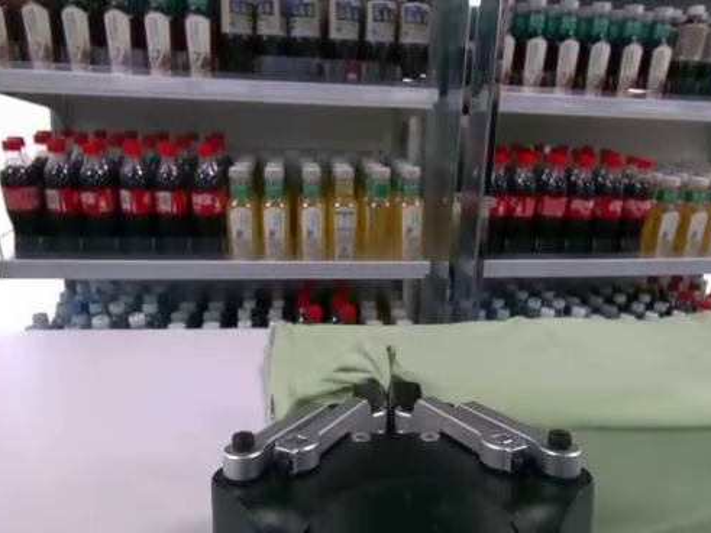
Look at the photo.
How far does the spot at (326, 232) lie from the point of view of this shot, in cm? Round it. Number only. 103
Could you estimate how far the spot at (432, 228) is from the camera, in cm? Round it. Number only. 103
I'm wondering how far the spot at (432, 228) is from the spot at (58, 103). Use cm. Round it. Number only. 97
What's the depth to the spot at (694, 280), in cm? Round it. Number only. 134
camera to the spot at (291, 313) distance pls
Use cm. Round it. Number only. 114
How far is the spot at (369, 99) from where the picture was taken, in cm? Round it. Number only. 96
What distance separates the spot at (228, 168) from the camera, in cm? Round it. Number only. 101
